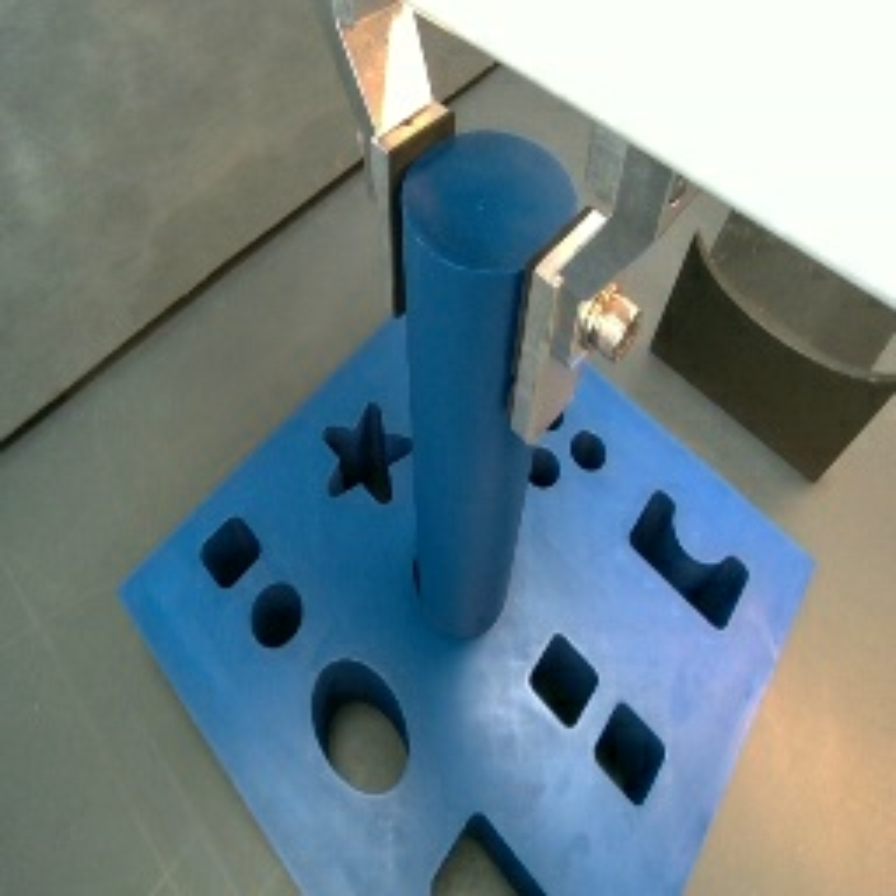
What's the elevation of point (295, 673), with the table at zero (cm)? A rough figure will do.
It's 5 centimetres up.
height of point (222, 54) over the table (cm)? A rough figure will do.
Its height is 8 centimetres.
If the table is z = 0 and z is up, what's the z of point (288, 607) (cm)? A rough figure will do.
It's 3 centimetres up.
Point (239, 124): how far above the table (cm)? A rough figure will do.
Its height is 5 centimetres.
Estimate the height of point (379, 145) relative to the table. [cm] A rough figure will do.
Its height is 20 centimetres.
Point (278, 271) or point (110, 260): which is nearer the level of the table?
Point (278, 271) is lower.
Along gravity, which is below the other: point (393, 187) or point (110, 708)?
Point (110, 708) is lower.
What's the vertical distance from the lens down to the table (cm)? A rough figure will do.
The camera is at 27 centimetres.
